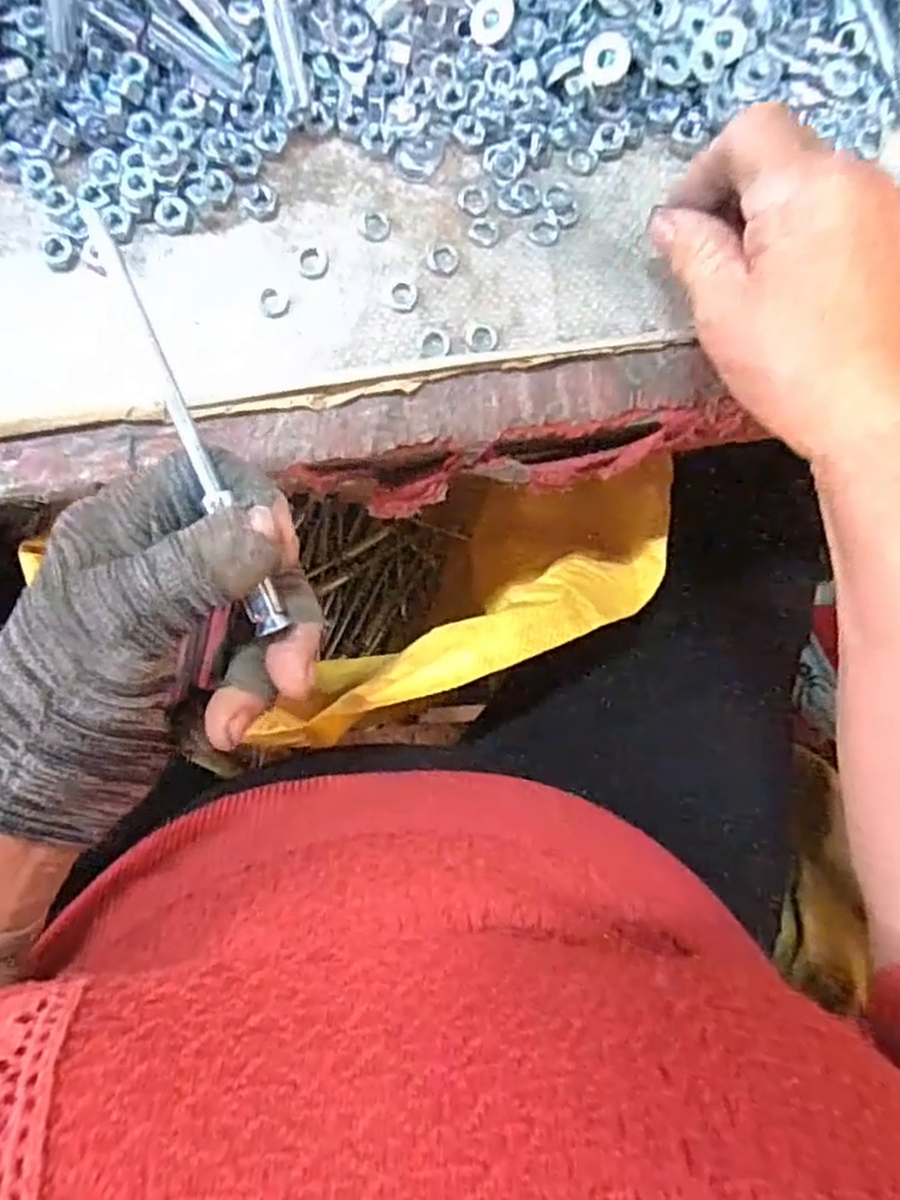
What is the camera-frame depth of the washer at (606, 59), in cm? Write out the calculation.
Edges: (607, 30), (607, 87)
True span parallel to the image plane ≈ 2.4 cm
Span in the image = 87 − 30 = 57 px
Focal length ≈ 750 px
Depth = focal length × true span / span in the image = 750 × 2.4 / 57 = 31.6 cm
